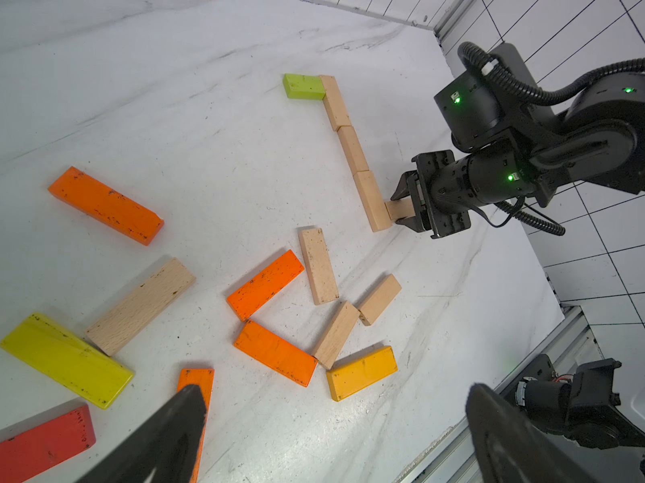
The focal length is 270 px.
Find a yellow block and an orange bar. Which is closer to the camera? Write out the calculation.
Yellow block: at (365, 371), depth: about 32.3 cm
Orange bar: at (249, 297), depth: about 29.0 cm
Depths: 29.0 < 32.3
Closer: orange bar
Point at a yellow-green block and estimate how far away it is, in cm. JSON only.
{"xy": [40, 343], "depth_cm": 21.2}
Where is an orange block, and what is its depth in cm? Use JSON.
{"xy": [78, 188], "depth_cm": 25.1}
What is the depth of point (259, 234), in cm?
33.0
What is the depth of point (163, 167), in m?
0.303
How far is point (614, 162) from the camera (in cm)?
18.9
